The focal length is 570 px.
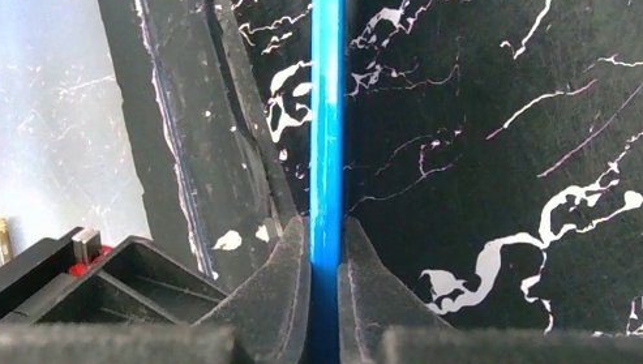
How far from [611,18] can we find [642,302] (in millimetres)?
115

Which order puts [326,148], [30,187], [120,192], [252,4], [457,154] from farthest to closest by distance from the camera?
[30,187]
[120,192]
[252,4]
[457,154]
[326,148]

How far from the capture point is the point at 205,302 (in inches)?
8.43

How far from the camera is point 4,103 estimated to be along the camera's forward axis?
63.1 centimetres

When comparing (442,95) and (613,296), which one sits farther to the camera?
(442,95)

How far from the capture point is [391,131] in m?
0.298

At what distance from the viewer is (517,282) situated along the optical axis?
0.257 metres

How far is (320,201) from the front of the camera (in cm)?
10.8

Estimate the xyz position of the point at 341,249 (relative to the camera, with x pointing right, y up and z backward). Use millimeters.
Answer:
(4, -13, -114)

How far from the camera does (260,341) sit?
74 millimetres

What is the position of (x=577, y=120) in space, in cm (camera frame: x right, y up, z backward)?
(10.9, 2.6, -23.7)

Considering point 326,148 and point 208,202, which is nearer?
point 326,148

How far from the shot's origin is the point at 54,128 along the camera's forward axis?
1.814ft

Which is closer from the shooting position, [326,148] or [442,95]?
[326,148]

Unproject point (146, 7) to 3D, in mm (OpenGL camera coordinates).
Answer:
(-139, 139, -446)

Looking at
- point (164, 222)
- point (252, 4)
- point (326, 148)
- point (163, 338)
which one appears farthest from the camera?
point (164, 222)

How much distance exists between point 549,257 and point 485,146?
5.7 centimetres

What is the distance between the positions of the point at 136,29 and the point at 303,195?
0.223m

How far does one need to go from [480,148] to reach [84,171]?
15.06 inches

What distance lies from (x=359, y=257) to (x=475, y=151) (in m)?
0.172

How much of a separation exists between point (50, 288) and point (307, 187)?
6.72 inches

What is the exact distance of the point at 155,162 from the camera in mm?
441

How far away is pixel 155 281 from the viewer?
8.65 inches
